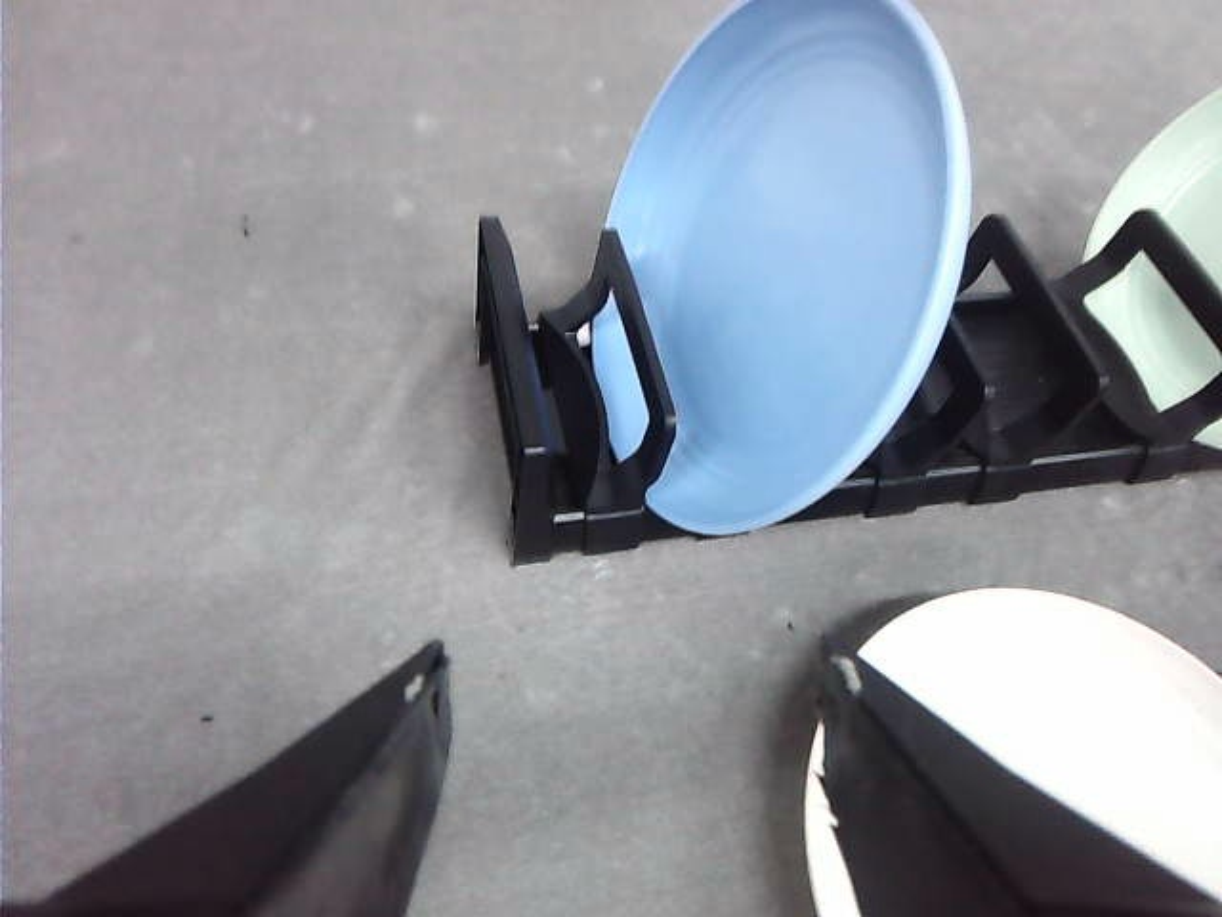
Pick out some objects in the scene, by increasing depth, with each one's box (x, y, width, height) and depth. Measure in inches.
- light blue plate: [594, 0, 376, 535]; 13.2 in
- black dish rack: [475, 210, 747, 354]; 16.7 in
- pale green plate: [1086, 90, 136, 359]; 17.9 in

